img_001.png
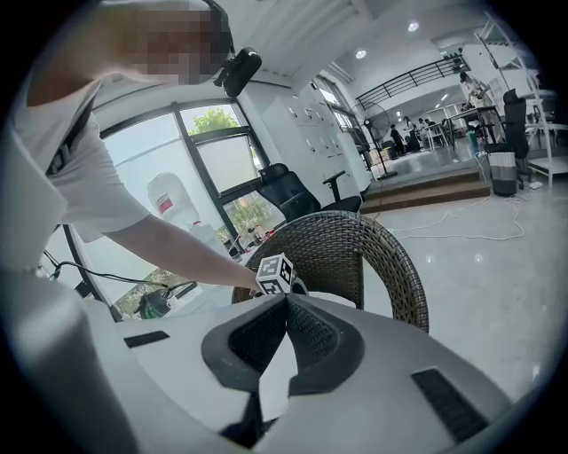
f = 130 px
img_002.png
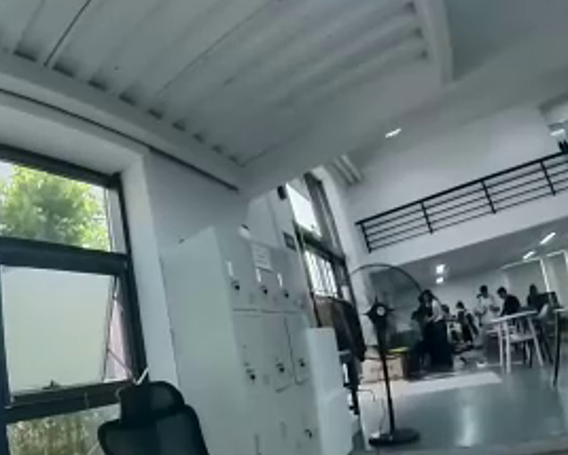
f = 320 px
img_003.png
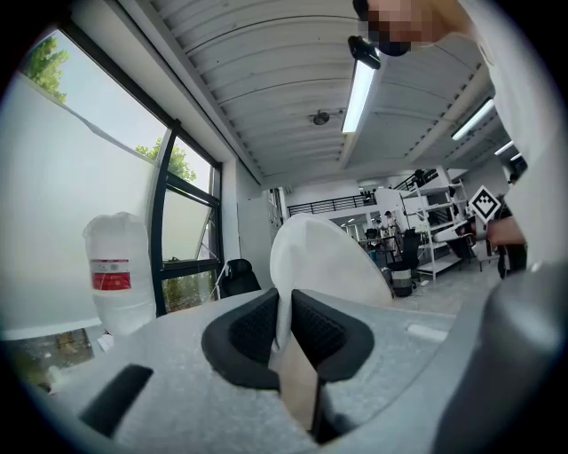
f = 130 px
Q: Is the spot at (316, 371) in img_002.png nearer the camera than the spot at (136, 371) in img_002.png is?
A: No
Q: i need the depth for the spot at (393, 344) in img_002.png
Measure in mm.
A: Around 6227 millimetres
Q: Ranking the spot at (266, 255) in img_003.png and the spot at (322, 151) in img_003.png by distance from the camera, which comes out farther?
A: The spot at (322, 151) in img_003.png
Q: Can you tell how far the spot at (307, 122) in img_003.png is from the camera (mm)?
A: Around 1738 millimetres
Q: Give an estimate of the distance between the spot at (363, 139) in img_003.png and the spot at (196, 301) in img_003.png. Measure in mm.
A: Around 3640 millimetres
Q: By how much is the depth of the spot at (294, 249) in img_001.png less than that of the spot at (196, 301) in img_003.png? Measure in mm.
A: 701 millimetres
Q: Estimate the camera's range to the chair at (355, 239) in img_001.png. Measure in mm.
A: Around 282 millimetres
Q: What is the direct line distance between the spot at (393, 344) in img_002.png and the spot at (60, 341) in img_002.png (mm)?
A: Around 6105 millimetres
